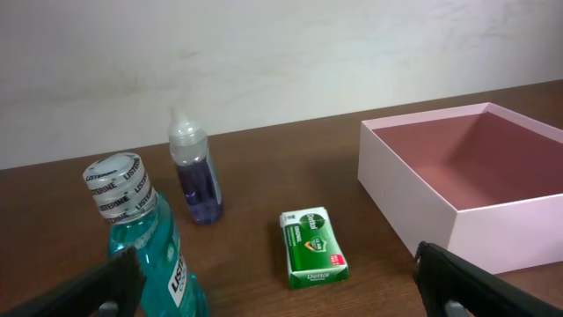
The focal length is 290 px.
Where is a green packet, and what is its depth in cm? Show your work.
Position in the image: (318, 264)
Endpoints: (286, 251), (337, 243)
Apparent size = √((337 − 286)² + (251 − 243)²) = 52 px
True size ≈ 5.2 cm
Distance from the camera = focal length × true size / apparent size = 290 × 5.2 / 52 = 29.0 cm
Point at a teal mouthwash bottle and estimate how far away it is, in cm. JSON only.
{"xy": [134, 207], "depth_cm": 16.4}
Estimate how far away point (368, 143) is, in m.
0.369
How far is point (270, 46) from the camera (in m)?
0.565
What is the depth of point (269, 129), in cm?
62.0
